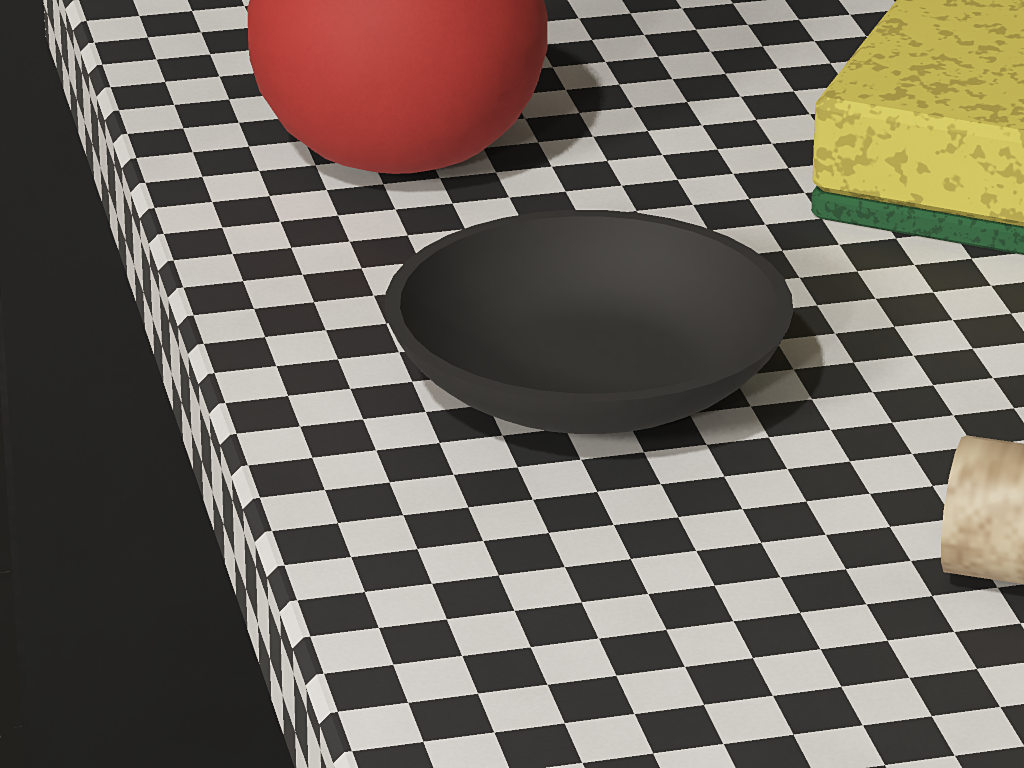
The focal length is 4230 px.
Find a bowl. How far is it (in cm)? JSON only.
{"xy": [588, 318], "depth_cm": 83.8}
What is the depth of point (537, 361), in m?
0.823
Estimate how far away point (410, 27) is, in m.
0.867
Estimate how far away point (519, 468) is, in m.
0.795
